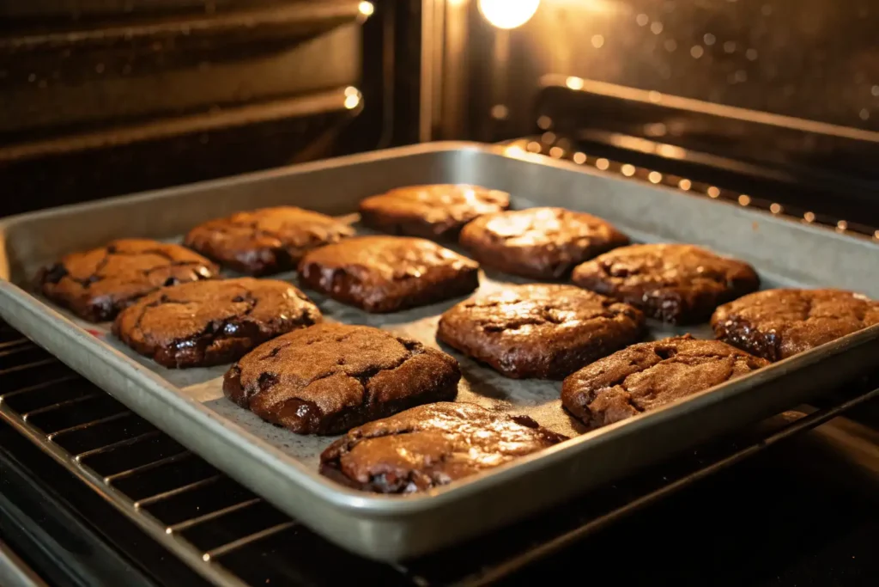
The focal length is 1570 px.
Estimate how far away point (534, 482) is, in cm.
47.6
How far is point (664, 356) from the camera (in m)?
0.624
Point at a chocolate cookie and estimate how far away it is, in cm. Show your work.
Pixel: (432, 448)
Edge pixels: (321, 464), (565, 437)
Apparent span = sqrt((565 - 321)**2 + (464 - 437)**2) = 245 px
Real span ~ 8.2 cm
Depth = focal length * real span / apparent span = 1570 * 8.2 / 245 = 52.5 cm
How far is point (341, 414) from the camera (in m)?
0.577
